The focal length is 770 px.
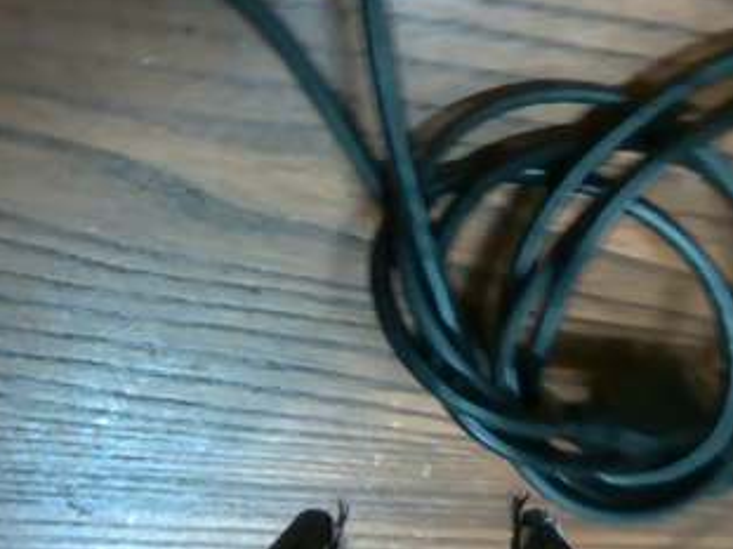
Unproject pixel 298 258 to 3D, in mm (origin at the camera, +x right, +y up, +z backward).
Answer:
(-13, 3, -148)

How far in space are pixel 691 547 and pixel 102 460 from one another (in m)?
0.160

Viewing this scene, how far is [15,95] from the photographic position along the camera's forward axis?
0.415ft

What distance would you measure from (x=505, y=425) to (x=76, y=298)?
83 millimetres

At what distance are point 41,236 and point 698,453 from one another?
135 mm

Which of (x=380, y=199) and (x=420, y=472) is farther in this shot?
(x=420, y=472)

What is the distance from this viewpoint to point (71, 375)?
149 millimetres

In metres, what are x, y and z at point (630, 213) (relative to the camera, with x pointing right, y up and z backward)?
(0.055, 0.013, -0.155)

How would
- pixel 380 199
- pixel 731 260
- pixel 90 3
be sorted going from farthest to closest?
pixel 731 260, pixel 380 199, pixel 90 3

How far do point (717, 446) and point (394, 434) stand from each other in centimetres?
7.0

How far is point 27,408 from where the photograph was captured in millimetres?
150

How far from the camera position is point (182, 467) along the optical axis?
163mm

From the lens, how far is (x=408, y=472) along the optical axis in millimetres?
176

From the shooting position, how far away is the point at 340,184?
0.143m

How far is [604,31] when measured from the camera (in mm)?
140

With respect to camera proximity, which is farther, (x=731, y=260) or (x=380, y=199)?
(x=731, y=260)

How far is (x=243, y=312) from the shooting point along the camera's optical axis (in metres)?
0.151

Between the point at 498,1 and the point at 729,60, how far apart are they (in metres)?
0.050

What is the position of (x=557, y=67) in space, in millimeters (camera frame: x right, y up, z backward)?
(36, 39, -142)

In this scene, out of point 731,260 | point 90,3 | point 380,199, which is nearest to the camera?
point 90,3

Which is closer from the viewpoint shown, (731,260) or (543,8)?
(543,8)

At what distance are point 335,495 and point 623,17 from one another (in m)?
0.118

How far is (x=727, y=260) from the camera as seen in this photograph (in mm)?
169
